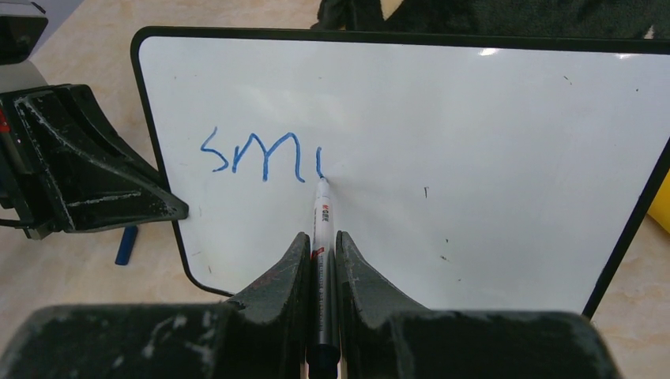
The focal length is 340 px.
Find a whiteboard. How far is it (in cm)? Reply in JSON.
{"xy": [489, 146], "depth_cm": 17.8}
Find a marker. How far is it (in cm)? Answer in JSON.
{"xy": [324, 333], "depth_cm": 9.3}
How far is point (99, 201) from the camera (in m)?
0.25
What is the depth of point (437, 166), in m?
0.19
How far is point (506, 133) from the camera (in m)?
0.17
